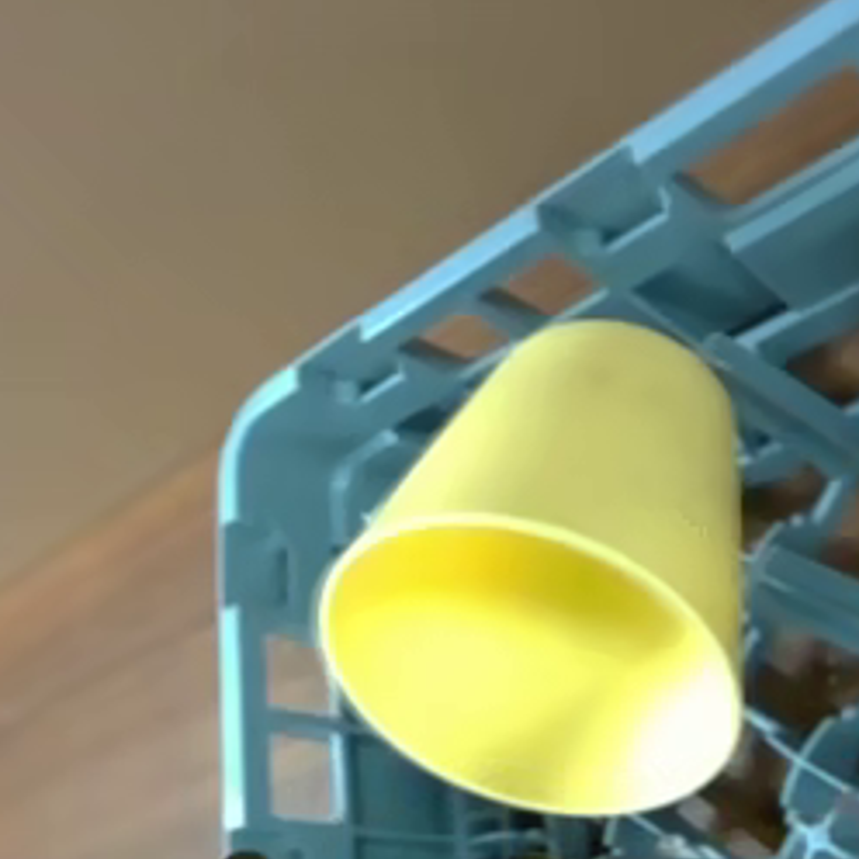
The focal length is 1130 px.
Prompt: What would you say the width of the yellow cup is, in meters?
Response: 0.071

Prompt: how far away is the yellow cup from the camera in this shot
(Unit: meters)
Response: 0.215

